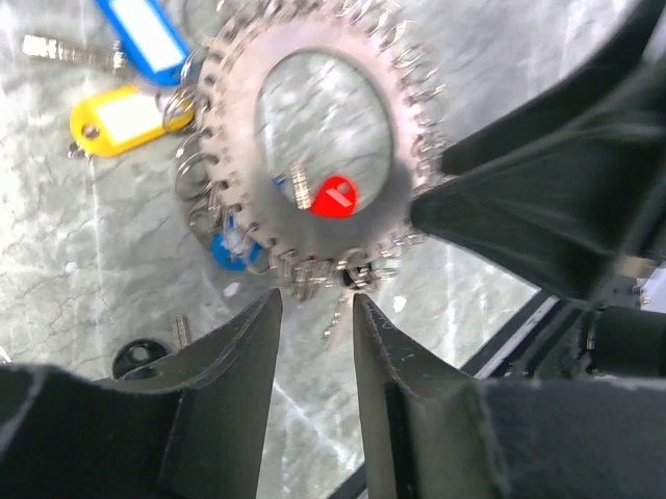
Judging by the camera image, is 'the gripper is not to the right of the bare silver key at 37,47' false or true?
False
With the camera's leftward direction counted as positive, is the sideways correction the gripper needs to line up with the yellow-headed key at 114,122 negative or positive?
Positive
Would nudging the blue key at 151,42 rightward in the camera's view give it more room from the bare silver key at 37,47?
Yes
Is the claim 'the bare silver key at 37,47 is nearer the camera than the red-headed key at 336,200' true?
Yes
In a swap of the yellow-headed key at 114,122 and the red-headed key at 336,200, is the red-headed key at 336,200's trip across the image toward the left or right?
Left
Would a gripper entering from the left border of the photo reach the blue key at 151,42 sooner than one entering from the right border?
Yes
